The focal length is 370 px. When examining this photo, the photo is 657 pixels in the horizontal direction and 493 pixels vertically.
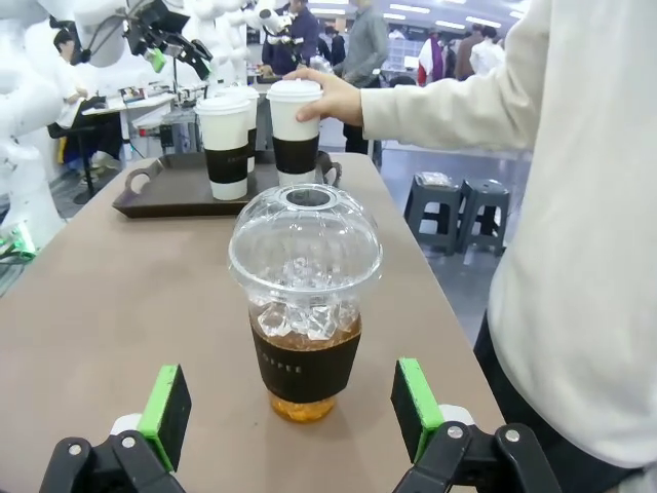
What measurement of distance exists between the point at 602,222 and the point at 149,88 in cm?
251.4

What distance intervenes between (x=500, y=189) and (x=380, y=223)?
1.880 metres

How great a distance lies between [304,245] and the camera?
0.184 m

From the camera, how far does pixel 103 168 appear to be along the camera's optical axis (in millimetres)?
2784

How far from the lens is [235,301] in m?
0.398

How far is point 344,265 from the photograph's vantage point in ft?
0.617

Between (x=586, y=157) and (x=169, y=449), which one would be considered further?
(x=586, y=157)

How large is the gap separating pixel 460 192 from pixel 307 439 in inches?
81.34

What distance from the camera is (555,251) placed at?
0.989 feet

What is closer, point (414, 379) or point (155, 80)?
point (414, 379)

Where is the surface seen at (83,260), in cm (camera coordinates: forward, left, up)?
(45.4, 35.3, -0.8)

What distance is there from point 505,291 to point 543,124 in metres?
0.190

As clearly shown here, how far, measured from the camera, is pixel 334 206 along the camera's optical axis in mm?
196

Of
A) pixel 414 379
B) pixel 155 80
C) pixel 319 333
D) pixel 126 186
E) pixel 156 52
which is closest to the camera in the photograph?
pixel 414 379

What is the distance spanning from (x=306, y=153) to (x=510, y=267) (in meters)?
0.350

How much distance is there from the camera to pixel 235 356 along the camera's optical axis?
12.93 inches

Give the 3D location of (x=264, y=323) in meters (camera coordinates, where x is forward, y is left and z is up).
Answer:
(0.217, 0.039, -0.040)

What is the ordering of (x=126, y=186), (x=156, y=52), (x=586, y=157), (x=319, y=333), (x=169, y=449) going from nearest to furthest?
(x=169, y=449) → (x=319, y=333) → (x=586, y=157) → (x=156, y=52) → (x=126, y=186)

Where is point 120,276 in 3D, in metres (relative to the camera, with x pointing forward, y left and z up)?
(0.425, 0.267, -0.028)

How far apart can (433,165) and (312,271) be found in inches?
144.75

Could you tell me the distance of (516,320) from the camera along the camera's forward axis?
1.187 ft

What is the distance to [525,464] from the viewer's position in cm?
7.1

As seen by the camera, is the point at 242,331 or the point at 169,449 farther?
the point at 242,331
